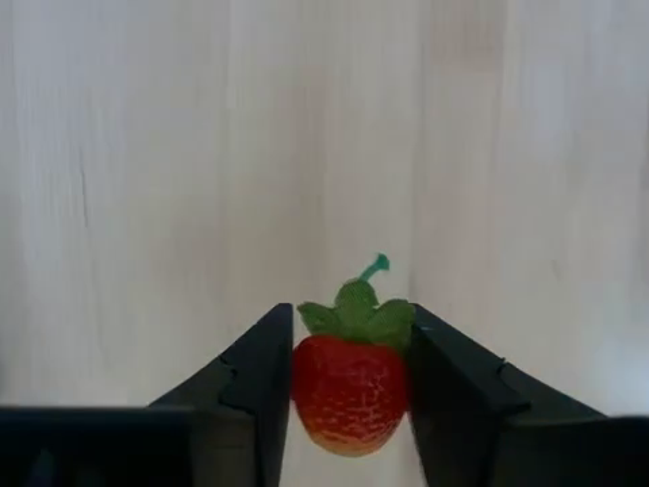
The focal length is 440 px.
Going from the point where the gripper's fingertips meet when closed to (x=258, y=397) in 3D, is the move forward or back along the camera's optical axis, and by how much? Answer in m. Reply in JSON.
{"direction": "back", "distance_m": 0.047}

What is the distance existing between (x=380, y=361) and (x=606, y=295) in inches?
9.41

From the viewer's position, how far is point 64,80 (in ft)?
0.626

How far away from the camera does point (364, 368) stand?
85mm

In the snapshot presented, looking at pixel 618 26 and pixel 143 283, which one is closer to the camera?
pixel 143 283

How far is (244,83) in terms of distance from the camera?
208mm

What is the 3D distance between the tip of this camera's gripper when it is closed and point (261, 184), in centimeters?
12.2

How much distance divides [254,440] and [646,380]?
311 millimetres

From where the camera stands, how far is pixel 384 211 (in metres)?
0.231

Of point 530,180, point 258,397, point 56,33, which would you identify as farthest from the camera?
point 530,180

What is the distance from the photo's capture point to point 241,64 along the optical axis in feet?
0.679

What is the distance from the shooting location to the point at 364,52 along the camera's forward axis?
0.219m

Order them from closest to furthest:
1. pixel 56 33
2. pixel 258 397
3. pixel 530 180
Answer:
1. pixel 258 397
2. pixel 56 33
3. pixel 530 180

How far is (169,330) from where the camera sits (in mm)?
213

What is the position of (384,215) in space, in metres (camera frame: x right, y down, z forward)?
(0.031, -0.014, 0.231)

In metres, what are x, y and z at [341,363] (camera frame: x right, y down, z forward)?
(0.003, 0.023, 0.086)

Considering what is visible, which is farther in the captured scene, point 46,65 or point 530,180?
point 530,180

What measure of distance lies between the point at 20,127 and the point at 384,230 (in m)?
0.179

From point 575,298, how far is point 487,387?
23.3 cm

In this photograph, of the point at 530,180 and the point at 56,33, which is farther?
the point at 530,180

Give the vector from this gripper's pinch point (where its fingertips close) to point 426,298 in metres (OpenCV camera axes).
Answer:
(0.051, 0.010, 0.132)

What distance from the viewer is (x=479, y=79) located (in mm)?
234

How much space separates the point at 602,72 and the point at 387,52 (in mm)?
127

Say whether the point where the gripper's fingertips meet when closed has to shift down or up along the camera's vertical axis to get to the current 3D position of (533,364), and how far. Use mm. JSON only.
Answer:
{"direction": "down", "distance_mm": 51}

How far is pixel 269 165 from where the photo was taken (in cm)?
21.5

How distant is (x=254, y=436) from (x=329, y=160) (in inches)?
6.93

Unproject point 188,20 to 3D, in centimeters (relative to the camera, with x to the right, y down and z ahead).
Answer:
(-6.3, -10.3, 20.0)
